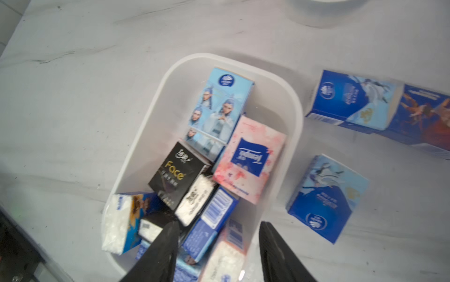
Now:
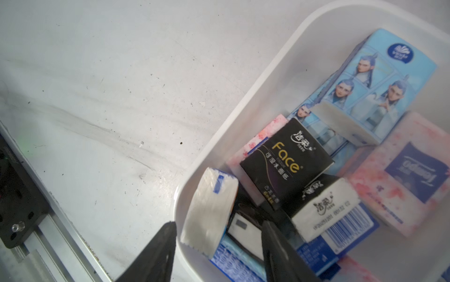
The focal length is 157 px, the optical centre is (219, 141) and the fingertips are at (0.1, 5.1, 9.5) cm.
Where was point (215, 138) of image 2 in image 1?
[123, 169]
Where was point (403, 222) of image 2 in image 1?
[248, 193]
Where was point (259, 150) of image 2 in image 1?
[158, 170]
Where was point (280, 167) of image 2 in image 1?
[171, 179]
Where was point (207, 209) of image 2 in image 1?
[112, 222]
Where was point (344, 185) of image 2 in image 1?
[202, 180]
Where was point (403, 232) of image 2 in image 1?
[250, 200]
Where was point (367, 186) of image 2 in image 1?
[222, 175]
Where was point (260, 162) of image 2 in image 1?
[159, 179]
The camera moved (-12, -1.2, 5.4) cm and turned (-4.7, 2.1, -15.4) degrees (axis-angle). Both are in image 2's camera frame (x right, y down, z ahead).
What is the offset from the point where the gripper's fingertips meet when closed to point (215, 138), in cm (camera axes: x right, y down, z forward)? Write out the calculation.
Match in image 1: (123, 169)
Lens distortion: small
Corrected for the turn = (123, 169) rotated by (4.7, -2.1, 15.4) degrees = (113, 129)
Parallax in x = 113 - 215 = -102 px
Pixels from centre = 113 - 219 = -106 px
Depth = (focal length * move right - pixels from centre * move ahead) / parallax = (157 * (-12) - (-106) * 5.4) / (-102) = (-1884 - (-572.4)) / (-102) = -1311.6 / (-102) = 12.9 cm
Right of the camera = (x - centre x) * depth / focal length = (215 - 219) * 12.9 / 157 = -0.3 cm
Down from the camera = (y - centre y) * depth / focal length = (138 - 141) * 12.9 / 157 = -0.2 cm
From the fingertips = (right, down, depth) - fingertips = (-0.3, -0.2, 12.9) - (0.1, 5.1, 9.5) = (-0.4, -5.3, 3.4) cm
Is that point where the fingertips would close? no
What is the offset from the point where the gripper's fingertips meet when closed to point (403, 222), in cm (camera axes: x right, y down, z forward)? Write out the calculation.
Match in image 1: (248, 193)
Lens distortion: small
Corrected for the turn = (248, 193) rotated by (4.7, -2.1, 15.4) degrees = (229, 184)
Parallax in x = 229 - 403 = -174 px
Pixels from centre = 229 - 219 = 10 px
Depth = (focal length * move right - pixels from centre * move ahead) / parallax = (157 * (-12) - 10 * 5.4) / (-174) = (-1884 - 54) / (-174) = -1938 / (-174) = 11.1 cm
Right of the camera ≈ 13.0 cm
Down from the camera ≈ 5.3 cm
From the fingertips = (right, down, depth) - fingertips = (13.0, 5.3, 11.1) - (0.1, 5.1, 9.5) = (12.9, 0.2, 1.6) cm
Is that point where the fingertips would close? no
